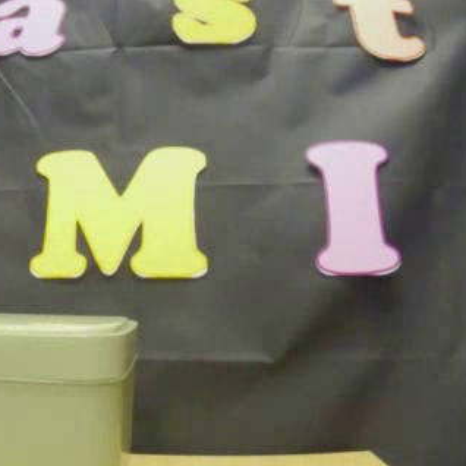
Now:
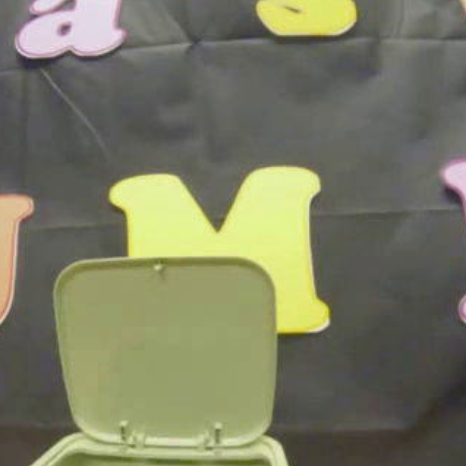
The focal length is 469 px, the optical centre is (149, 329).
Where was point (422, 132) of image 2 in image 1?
[298, 122]
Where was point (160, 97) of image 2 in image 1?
[85, 90]
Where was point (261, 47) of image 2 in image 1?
[172, 52]
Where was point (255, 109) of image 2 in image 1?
[159, 102]
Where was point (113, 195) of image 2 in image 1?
[39, 166]
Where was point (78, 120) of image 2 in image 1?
[18, 106]
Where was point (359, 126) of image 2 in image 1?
[245, 116]
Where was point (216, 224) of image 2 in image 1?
[119, 191]
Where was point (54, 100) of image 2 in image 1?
[1, 89]
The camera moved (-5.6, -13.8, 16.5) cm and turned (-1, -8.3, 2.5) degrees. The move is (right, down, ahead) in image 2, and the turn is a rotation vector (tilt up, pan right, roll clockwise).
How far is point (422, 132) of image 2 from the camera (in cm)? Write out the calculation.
Match in image 1: (298, 122)
Lens distortion: too large to triangulate
Depth by eye: about 61.1 cm
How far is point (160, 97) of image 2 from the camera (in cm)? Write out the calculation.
Match in image 1: (85, 90)
Lens distortion: too large to triangulate
Depth by eye: about 73.9 cm
